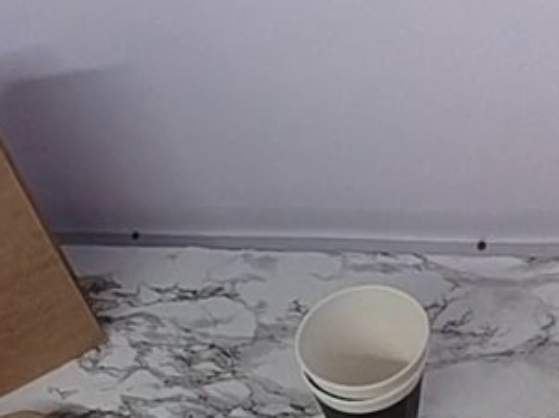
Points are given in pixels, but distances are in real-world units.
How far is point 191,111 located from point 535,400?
426 millimetres

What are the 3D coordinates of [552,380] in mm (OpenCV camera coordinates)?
(229, 139, 488)

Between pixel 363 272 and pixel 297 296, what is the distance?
71 millimetres

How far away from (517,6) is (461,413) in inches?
13.08

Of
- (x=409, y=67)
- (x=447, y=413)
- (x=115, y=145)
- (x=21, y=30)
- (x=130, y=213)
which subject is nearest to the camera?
(x=447, y=413)

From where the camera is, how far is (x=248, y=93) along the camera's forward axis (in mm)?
612

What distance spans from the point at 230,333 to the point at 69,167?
0.303m

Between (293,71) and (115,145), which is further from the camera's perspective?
(115,145)

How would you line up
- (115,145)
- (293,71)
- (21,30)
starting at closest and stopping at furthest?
(293,71) → (21,30) → (115,145)

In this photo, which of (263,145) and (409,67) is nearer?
(409,67)

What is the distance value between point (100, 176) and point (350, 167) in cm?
30.0

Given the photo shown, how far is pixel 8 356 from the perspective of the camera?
0.580 m

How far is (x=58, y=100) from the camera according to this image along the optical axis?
67.9cm

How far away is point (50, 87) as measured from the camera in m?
0.672

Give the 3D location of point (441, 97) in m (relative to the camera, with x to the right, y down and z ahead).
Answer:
(0.147, -0.101, 0.561)

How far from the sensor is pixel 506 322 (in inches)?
21.51

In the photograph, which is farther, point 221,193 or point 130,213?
point 130,213

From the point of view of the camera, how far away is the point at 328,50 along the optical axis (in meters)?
0.562

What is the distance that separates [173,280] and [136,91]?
0.206m

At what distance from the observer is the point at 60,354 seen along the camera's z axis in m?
0.607

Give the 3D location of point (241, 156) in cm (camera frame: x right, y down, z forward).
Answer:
(-3.9, -5.5, 66.4)

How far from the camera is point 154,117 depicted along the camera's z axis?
26.04 inches

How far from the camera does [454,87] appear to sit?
0.551 m
